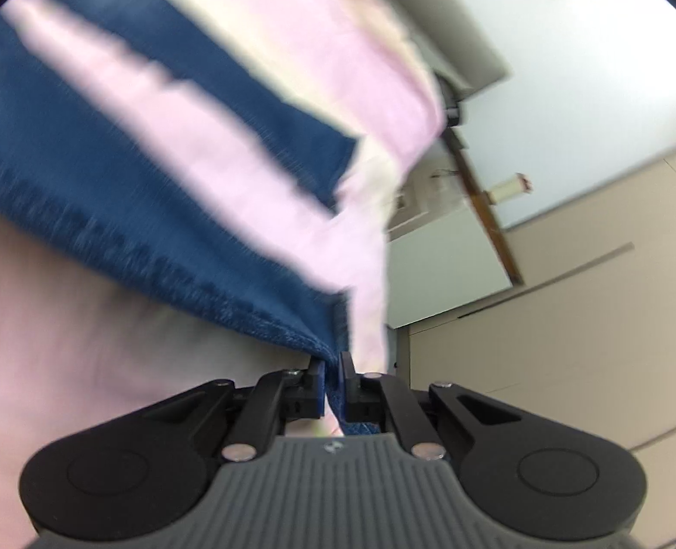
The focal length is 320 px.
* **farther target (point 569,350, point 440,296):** Point 440,296.
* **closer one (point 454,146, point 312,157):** Point 312,157.
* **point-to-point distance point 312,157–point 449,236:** 87.4 centimeters.
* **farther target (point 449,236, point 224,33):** Point 449,236.
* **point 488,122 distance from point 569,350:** 102.5 centimeters.
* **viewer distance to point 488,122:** 118.4 centimeters.
